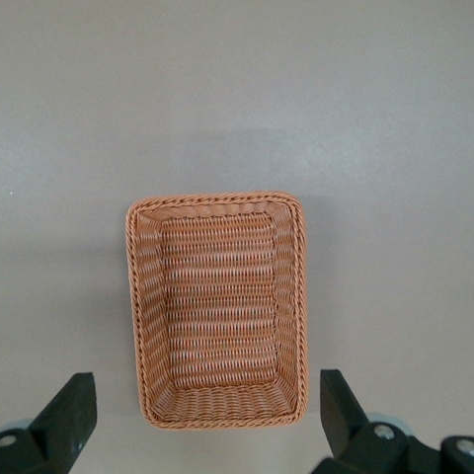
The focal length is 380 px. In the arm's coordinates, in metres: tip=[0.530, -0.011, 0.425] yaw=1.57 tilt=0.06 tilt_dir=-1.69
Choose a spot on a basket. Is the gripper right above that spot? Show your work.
Basket: at (216, 261)
Going straight down, the gripper lands at: (239, 247)
Error right in the image ≈ -0.035 m
Error up in the image ≈ -0.020 m
Image right, in the arm's axes = (cos(yaw), sin(yaw)) = (cos(1.57), sin(1.57)) = (0.001, 1.000)
Image up, in the arm's axes = (-sin(yaw), cos(yaw)) = (-1.000, 0.001)
Move = error right * image right + error up * image up = -0.035 * (0.001, 1.000) + (-0.020) * (-1.000, 0.001) = (0.020, -0.035) m
Target = tip + move = (0.530, -0.011) + (0.020, -0.035) = (0.550, -0.046) m
Distance to move = sqrt(0.020^2 + (-0.035)^2) = 0.040 m
Lined up (within 0.02 m)? 0.040 >= 0.02, so no
